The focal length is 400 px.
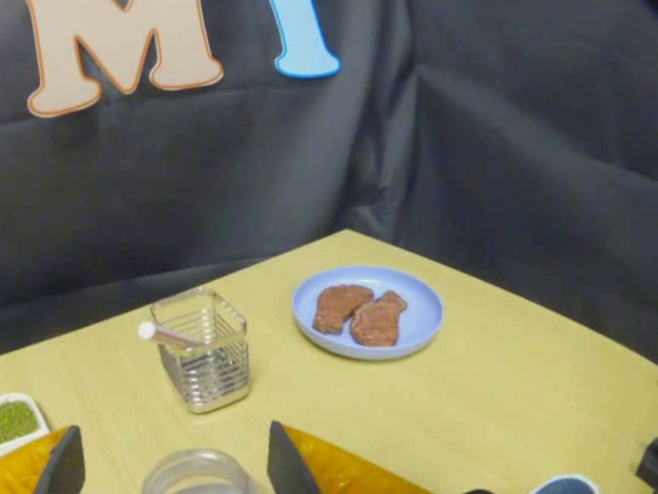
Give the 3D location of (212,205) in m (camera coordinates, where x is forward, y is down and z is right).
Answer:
(0.637, -0.081, -0.190)

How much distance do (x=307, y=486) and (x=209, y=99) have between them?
24.58 inches

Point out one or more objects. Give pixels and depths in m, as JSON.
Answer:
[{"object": "cup", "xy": [202, 348], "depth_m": 0.274}, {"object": "wooden table", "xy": [491, 400], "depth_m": 0.371}]

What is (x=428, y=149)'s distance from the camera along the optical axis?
103.5 centimetres

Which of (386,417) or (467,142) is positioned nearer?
(386,417)

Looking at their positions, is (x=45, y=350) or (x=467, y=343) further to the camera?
(x=467, y=343)

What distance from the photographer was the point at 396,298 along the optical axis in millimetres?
517

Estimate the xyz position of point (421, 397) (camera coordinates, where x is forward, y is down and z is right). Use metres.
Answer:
(0.365, 0.163, 0.103)

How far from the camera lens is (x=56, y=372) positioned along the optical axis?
1.041ft

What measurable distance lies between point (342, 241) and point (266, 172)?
0.198 metres

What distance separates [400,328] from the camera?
46.7 centimetres

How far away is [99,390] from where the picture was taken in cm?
30.8

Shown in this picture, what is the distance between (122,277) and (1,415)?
34.8 cm

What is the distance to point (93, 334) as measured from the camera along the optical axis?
39.0 centimetres

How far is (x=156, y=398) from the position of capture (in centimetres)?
31.3

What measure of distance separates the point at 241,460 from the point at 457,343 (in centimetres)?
30.7

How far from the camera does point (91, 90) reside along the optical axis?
44.1 centimetres

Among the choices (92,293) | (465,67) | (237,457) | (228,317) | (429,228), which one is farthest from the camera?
(429,228)
